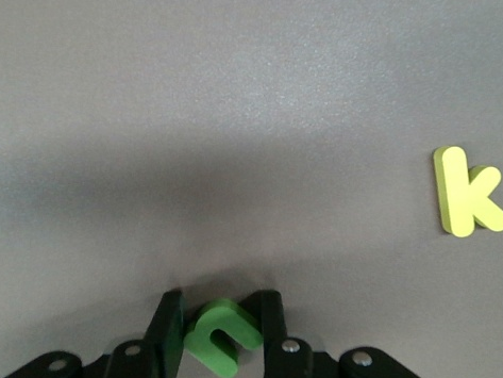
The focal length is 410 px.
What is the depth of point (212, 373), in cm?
15.8
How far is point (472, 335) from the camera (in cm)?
15.9
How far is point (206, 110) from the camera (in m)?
0.151
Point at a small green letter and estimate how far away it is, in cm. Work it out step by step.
Position in the image: (207, 344)
Opposite edges: (201, 361), (245, 311)
Span in the image = sqrt((245 - 201)^2 + (361 - 311)^2) = 67 px
Actual span ≈ 2.4 cm
Distance = focal length * actual span / span in the image = 410 * 2.4 / 67 = 14.7 cm
